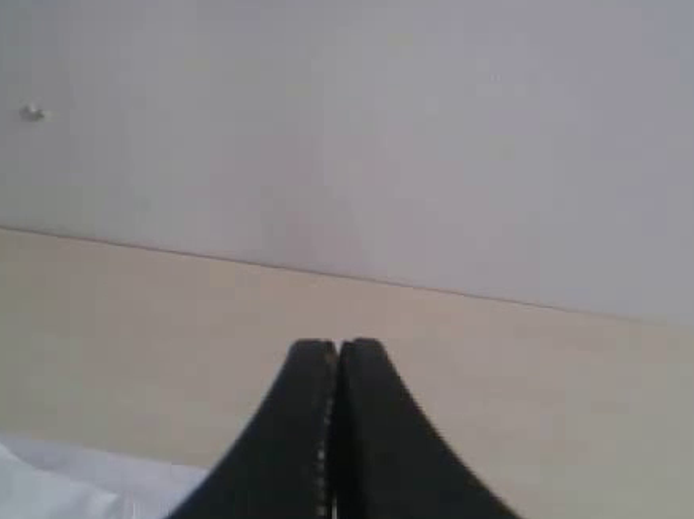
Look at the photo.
As for pixel [115, 326] and pixel [632, 116], the farther away is pixel [115, 326].
Pixel [534, 445] has a depth from the camera of 50.3 cm.
Depth-wise, of pixel [615, 11] and pixel [62, 283], the nearer is pixel [615, 11].
Measured from the camera, pixel [678, 94] is 47.5 cm away.
The distance between the lens and pixel [72, 129] is 61.6 cm.
In the real scene, pixel [534, 445] and pixel [62, 283] are separated by 38.5 cm, point to point.
The vector from pixel [678, 94] to pixel [72, 129] has a length of 44.4 cm.
Going straight from pixel [632, 116] to pixel [115, 326] covers 39.6 cm.
